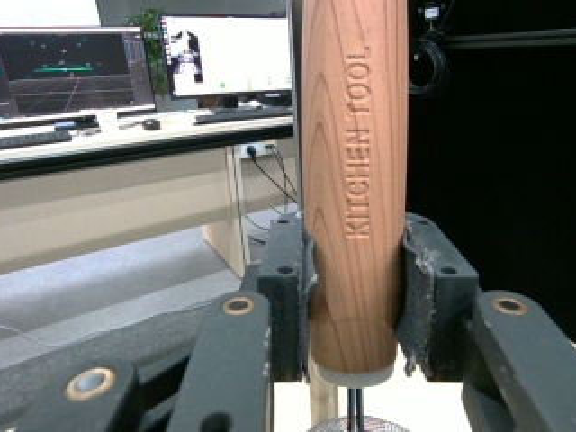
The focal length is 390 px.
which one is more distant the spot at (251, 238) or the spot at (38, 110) spot at (251, 238)
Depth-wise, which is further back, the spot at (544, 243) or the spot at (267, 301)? spot at (544, 243)
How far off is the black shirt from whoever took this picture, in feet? not in view
